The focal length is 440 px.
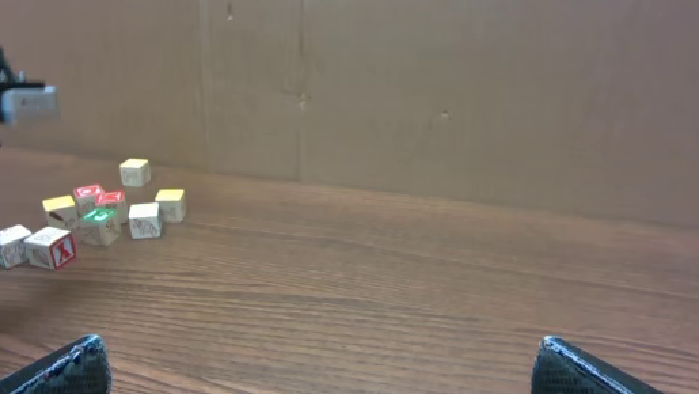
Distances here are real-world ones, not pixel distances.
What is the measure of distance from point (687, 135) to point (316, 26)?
1.513 ft

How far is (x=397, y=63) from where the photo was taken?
563 mm

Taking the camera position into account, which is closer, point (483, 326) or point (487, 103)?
point (483, 326)

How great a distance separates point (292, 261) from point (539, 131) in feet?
1.149

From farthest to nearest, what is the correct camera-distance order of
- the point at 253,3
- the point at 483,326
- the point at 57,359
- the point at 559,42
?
1. the point at 253,3
2. the point at 559,42
3. the point at 483,326
4. the point at 57,359

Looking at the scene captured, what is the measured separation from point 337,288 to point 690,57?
46.5 cm

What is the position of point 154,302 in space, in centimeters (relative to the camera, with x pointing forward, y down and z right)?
(38.3, 9.5, -17.6)

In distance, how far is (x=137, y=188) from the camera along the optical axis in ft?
1.948

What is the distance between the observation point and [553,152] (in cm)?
57.6

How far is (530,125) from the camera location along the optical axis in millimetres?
567

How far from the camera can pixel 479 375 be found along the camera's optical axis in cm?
33.6

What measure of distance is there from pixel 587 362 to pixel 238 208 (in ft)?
1.684

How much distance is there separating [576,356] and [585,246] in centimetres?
49.7

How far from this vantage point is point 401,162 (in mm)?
613

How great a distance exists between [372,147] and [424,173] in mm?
79

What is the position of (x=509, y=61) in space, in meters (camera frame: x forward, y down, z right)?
(0.542, -0.162, 0.191)

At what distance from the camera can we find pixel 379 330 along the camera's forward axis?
1.220ft

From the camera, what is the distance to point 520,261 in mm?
487

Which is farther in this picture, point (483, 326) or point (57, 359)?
point (483, 326)

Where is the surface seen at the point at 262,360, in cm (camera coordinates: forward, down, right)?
(33.2, 12.5, -6.7)

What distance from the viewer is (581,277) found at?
465mm

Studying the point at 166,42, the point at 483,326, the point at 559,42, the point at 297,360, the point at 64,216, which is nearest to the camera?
the point at 297,360

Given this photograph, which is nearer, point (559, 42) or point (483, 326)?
point (483, 326)
